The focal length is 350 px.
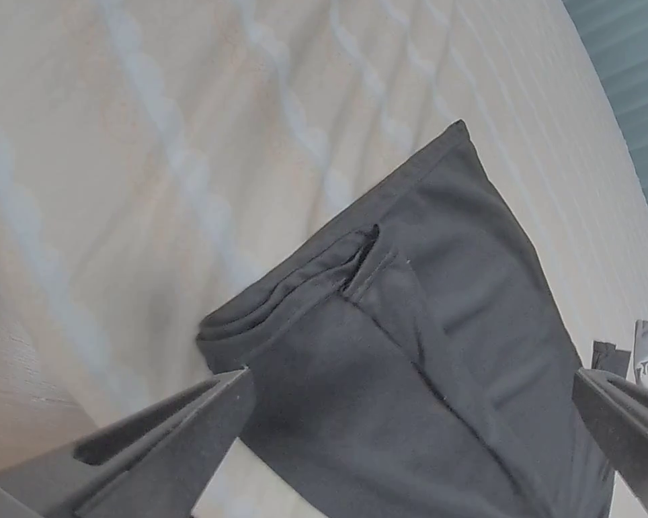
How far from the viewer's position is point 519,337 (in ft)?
0.96

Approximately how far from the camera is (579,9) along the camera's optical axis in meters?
0.97

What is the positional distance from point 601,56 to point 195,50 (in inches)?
66.45

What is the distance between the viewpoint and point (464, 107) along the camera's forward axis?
300 mm

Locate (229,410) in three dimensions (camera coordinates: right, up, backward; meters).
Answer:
(-0.028, -0.042, -0.097)

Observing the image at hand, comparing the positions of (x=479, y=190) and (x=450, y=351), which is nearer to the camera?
(x=450, y=351)

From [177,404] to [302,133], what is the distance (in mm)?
162

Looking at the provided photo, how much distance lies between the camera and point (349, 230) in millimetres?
206

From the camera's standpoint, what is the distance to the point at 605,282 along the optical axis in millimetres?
473

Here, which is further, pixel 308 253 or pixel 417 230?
pixel 417 230

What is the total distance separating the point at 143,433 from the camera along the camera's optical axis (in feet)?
0.24

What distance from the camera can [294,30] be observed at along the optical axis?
0.663 ft

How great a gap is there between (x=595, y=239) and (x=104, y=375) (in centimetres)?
64.1

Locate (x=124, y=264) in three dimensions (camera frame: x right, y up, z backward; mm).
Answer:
(-87, -4, -147)

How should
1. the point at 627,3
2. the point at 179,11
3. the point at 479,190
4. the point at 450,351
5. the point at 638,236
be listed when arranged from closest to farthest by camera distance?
the point at 179,11 < the point at 450,351 < the point at 479,190 < the point at 638,236 < the point at 627,3

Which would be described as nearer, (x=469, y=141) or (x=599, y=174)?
(x=469, y=141)

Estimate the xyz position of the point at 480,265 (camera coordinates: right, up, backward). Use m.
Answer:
(0.129, -0.008, -0.273)

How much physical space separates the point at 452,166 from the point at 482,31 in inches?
9.92

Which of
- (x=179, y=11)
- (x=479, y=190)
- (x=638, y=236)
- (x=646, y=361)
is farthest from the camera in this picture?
(x=638, y=236)

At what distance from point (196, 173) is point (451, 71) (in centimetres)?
26.9

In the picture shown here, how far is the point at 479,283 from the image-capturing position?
10.62 inches

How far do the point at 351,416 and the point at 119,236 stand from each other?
14.7 centimetres

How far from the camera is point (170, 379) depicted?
153mm
